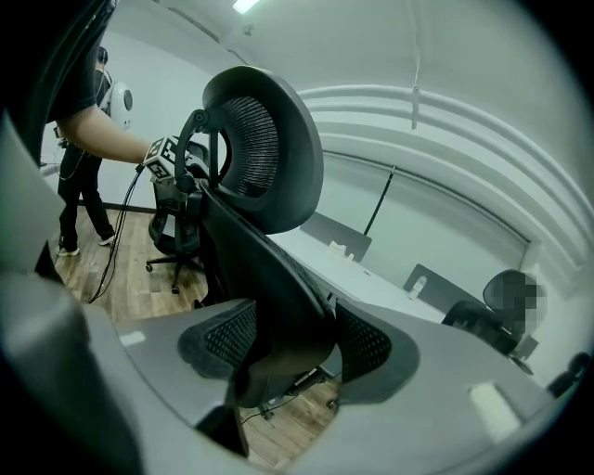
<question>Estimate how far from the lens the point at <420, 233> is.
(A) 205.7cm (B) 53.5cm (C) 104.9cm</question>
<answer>C</answer>
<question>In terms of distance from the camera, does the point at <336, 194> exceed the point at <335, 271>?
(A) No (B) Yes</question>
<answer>B</answer>
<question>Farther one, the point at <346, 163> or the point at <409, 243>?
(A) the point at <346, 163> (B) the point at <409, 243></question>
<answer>A</answer>
